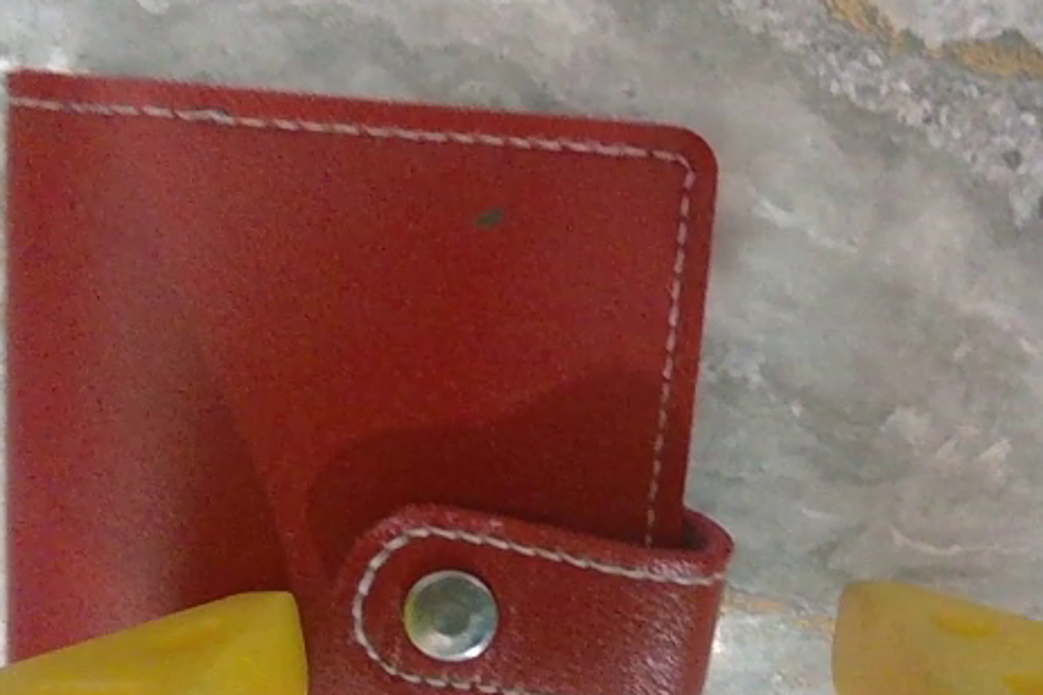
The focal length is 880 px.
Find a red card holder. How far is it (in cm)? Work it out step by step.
Position in the image: (348, 353)
Opposite edges: (10, 454), (687, 454)
Apparent size = 687 - 10 = 677 px
Real size ≈ 7.4 cm
Distance from the camera = focal length · real size / apparent size = 880 · 7.4 / 677 = 9.6 cm
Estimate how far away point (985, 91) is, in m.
0.101
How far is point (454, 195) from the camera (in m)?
0.090
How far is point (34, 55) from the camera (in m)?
0.103
